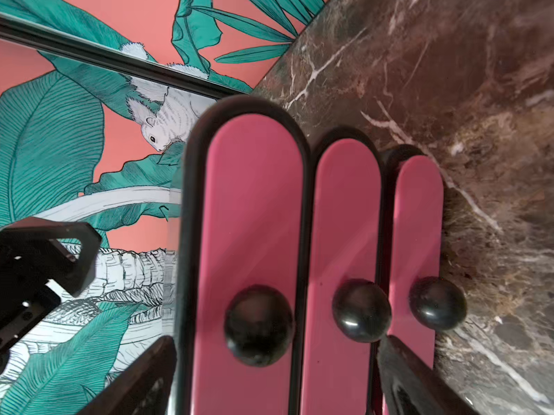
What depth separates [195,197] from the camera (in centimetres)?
10.2

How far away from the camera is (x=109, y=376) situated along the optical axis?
0.583 meters

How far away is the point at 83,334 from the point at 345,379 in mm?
694

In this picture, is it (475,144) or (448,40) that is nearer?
(475,144)

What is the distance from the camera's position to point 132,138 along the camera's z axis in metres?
0.595

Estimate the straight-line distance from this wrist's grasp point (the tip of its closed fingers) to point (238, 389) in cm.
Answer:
3.7

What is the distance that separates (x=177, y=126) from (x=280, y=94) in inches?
13.19

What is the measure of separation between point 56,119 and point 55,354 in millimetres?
512

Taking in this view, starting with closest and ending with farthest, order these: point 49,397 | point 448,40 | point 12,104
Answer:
1. point 448,40
2. point 12,104
3. point 49,397

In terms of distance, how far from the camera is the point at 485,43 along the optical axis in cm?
16.5

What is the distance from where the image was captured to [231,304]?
0.104 metres

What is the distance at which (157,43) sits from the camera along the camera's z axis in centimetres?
51.7

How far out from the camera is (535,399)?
12.9cm

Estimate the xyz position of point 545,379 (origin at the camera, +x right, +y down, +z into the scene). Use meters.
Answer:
(0.147, 0.087, 0.126)

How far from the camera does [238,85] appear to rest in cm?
64.9

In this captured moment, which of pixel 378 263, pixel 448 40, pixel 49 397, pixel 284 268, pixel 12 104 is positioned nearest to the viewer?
pixel 284 268

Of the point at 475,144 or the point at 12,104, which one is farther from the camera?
the point at 12,104

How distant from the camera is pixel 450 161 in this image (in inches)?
7.00

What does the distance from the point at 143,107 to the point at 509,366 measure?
0.750 meters

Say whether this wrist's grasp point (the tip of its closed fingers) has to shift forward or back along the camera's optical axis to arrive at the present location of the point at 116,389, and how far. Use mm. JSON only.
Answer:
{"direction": "back", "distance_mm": 30}

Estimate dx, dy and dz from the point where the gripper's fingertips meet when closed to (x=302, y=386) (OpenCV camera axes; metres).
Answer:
(0.014, 0.037, 0.029)

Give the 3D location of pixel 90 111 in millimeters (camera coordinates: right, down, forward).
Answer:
(-446, -214, 558)

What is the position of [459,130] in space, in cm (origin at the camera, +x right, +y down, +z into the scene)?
(13.5, -5.3, 17.4)

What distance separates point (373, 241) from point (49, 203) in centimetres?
69.2

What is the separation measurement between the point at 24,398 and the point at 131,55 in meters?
0.782

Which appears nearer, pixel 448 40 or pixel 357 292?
pixel 357 292

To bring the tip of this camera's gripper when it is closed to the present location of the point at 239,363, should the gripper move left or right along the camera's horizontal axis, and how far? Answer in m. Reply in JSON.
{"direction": "left", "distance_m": 0.018}
